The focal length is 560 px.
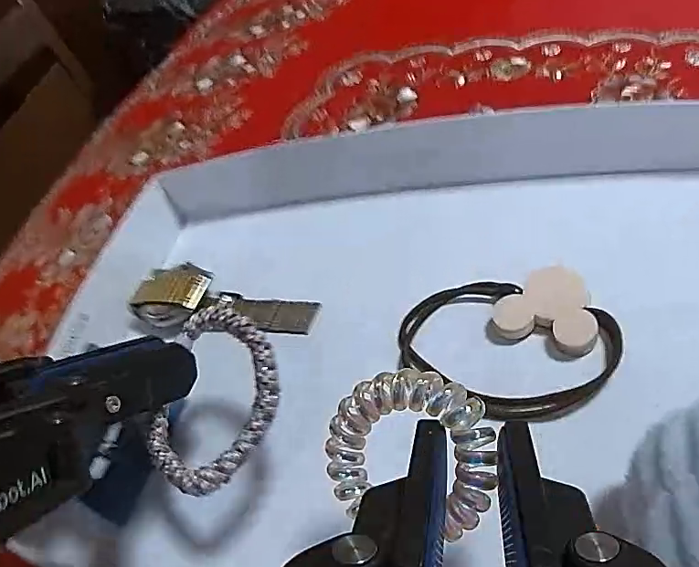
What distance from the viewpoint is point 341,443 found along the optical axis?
0.469ft

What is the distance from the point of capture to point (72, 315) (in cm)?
25.3

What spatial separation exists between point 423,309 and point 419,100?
16.4cm

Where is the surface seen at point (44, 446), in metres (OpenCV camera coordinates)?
(-0.071, 0.035, 0.111)

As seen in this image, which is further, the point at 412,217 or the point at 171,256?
the point at 171,256

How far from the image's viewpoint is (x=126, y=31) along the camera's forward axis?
0.739 m

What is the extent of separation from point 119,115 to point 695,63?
1.656ft

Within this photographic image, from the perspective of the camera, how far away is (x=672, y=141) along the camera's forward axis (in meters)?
0.202

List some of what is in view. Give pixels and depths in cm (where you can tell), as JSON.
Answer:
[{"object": "tray", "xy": [499, 146], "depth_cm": 23.3}, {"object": "clear spiral hair tie", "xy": [368, 406]}]

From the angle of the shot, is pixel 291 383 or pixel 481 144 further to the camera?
pixel 481 144

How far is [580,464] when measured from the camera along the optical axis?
0.151m

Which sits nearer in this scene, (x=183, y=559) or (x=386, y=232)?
(x=183, y=559)

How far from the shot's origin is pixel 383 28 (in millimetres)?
418

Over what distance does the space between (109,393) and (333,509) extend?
0.080 metres

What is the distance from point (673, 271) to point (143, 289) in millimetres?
238

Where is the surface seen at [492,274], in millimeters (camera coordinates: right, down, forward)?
(55, -4, 212)

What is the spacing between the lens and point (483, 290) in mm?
203

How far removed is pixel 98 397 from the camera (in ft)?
0.452
